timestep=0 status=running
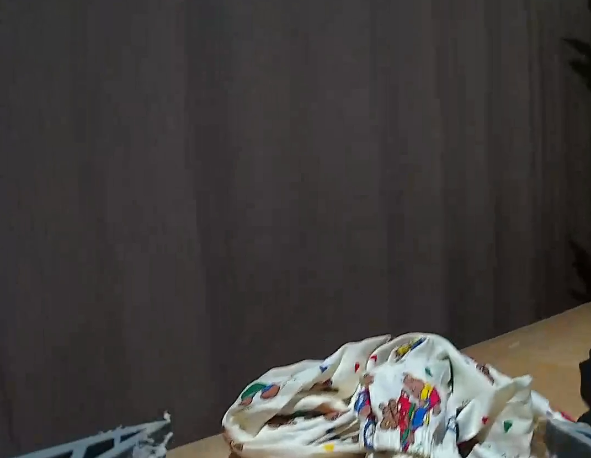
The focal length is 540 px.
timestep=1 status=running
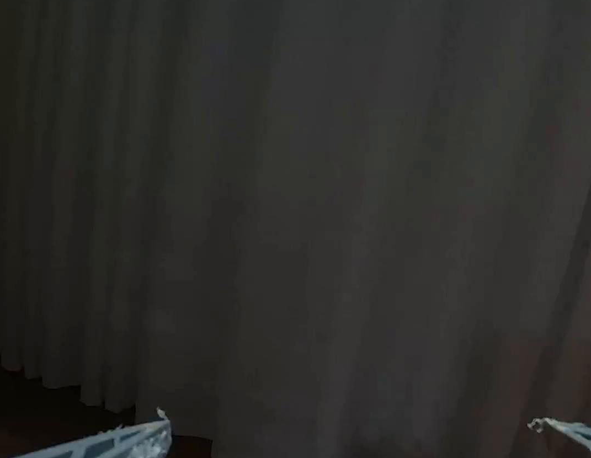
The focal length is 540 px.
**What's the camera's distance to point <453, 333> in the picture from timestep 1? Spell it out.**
One hundred nine centimetres.

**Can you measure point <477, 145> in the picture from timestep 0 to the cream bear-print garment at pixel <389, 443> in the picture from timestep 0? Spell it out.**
One hundred twenty-two centimetres.

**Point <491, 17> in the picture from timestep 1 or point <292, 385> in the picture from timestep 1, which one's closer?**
Point <491, 17> in the picture from timestep 1.

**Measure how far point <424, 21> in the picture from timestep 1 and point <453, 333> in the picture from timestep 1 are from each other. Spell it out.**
Sixty-three centimetres.

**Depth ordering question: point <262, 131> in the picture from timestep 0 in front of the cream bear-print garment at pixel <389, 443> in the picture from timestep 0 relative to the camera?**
No.

